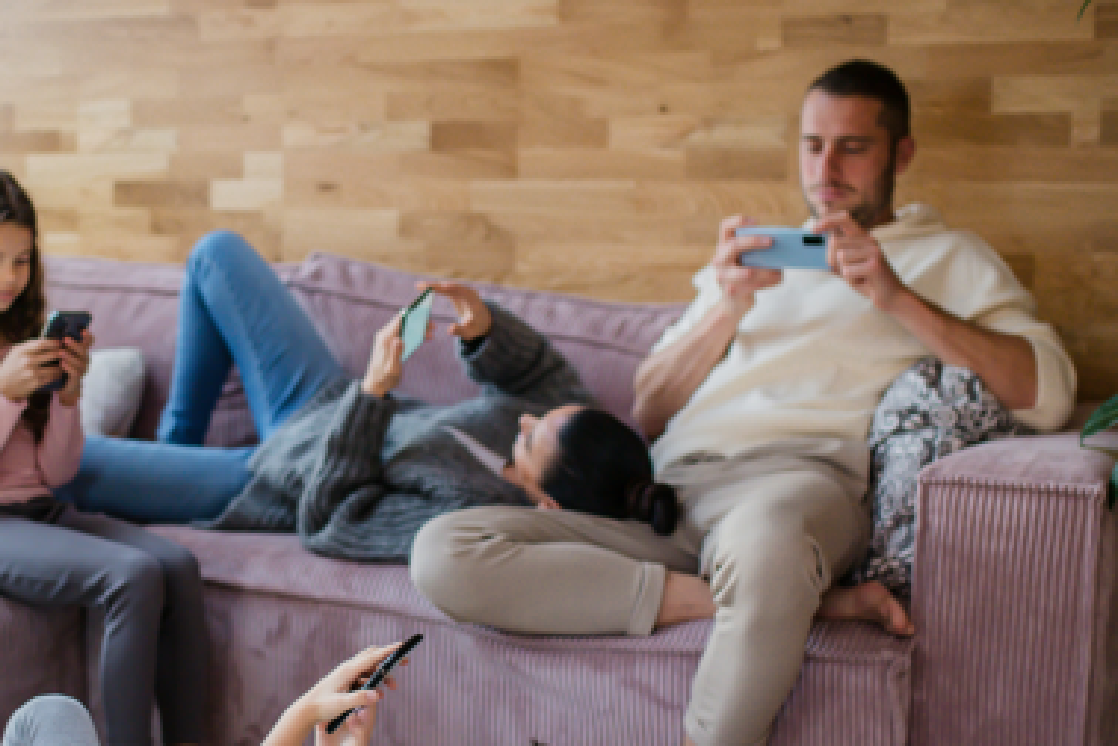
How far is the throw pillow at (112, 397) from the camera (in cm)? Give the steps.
Endpoints: (112, 348), (112, 436)
Actual span ≈ 18.3 cm
Span in the image = 436 − 348 = 88 px
Focal length ≈ 1440 px
Distance from the camera = focal length × actual span / span in the image = 1440 × 18.3 / 88 = 299.5 cm
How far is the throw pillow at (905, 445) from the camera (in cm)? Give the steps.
Endpoints: (986, 388), (847, 582)
Actual span ≈ 36.0 cm
Span in the image = √((986 − 847)² + (582 − 388)²) = 239 px
Distance from the camera = focal length × actual span / span in the image = 1440 × 36.0 / 239 = 216.9 cm
